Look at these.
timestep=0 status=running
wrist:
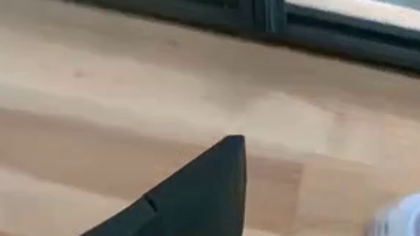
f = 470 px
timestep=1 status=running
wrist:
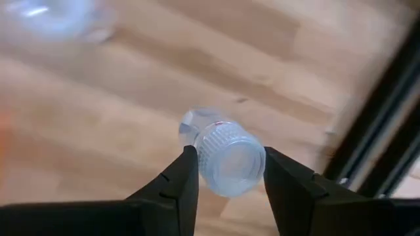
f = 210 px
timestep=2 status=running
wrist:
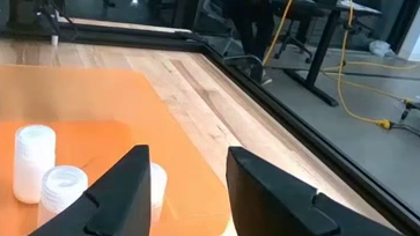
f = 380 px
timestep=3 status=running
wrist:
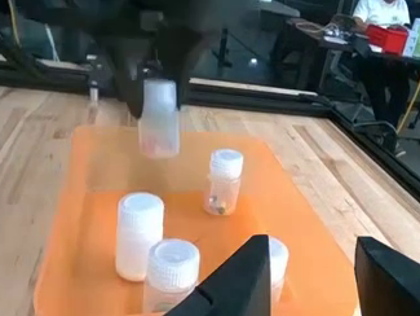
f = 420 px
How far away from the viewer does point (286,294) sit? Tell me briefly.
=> The camera is separated from point (286,294) by 33 centimeters.
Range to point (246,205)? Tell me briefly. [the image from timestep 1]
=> The range from the camera to point (246,205) is 24 centimeters.
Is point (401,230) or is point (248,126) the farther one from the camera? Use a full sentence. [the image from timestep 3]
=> Ranking point (401,230) and point (248,126) by depth, the farther comes out as point (248,126).
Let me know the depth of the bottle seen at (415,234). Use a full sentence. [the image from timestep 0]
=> Relative to the camera, the bottle seen at (415,234) sits at a depth of 17 centimeters.
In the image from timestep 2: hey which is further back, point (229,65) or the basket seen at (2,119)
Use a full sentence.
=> Of point (229,65) and the basket seen at (2,119), the one farther from the camera is point (229,65).
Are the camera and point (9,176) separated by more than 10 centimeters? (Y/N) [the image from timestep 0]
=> Y
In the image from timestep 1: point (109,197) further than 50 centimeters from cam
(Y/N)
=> N
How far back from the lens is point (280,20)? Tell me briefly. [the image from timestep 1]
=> From the lens, point (280,20) is about 18 centimeters away.
